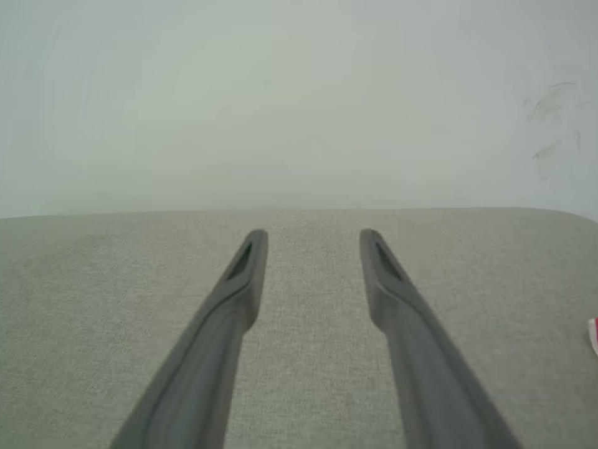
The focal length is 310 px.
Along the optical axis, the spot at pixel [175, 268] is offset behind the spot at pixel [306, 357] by 113 millimeters.
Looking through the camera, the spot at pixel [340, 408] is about 196 millimeters away.
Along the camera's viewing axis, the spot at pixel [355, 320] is 256 millimeters out.
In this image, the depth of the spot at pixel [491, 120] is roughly 527 millimeters.
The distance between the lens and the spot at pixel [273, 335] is 249 millimeters.
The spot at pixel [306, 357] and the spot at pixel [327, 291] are 73 millimeters apart.
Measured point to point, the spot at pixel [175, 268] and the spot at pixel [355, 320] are 206 millimeters apart.
